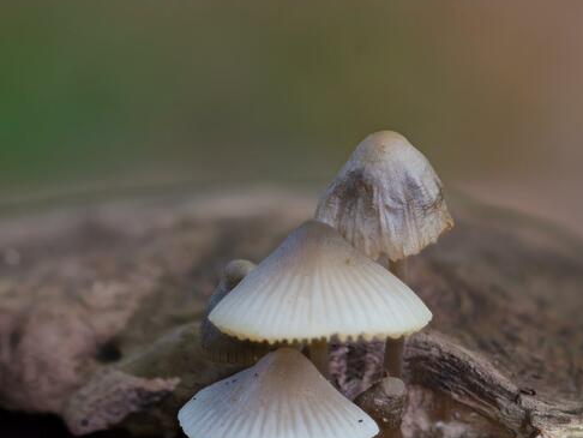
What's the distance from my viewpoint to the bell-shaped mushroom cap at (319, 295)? 14.9cm.
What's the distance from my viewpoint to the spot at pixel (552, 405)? 17.5cm.
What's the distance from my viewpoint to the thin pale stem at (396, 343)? 17.3cm.
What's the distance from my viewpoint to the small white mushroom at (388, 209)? 16.3cm.
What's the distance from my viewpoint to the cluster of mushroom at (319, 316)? 14.6cm.
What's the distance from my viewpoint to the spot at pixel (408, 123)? 19.1cm.
